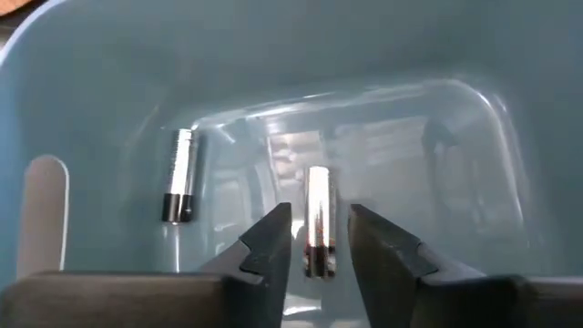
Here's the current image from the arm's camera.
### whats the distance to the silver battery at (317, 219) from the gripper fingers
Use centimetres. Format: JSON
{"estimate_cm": 0.6}

